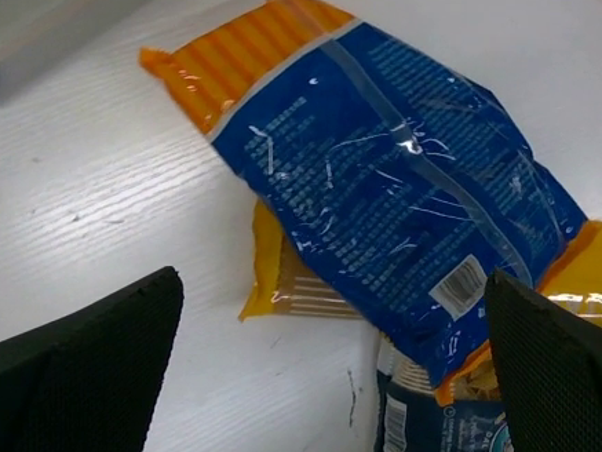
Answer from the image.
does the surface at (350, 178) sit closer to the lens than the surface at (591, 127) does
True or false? True
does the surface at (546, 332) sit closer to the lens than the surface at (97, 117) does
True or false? True
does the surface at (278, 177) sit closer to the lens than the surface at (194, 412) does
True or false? True
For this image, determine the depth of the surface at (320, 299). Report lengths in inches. 13.4 inches
